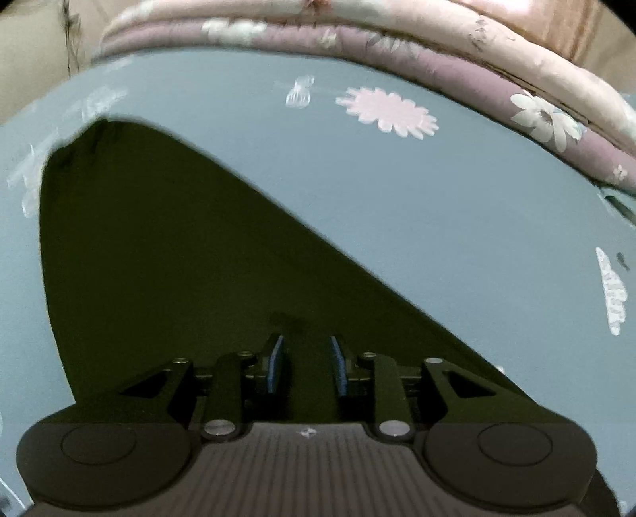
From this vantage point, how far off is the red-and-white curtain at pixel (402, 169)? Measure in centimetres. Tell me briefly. I'd need a view that shows the red-and-white curtain, and this one doesn't.
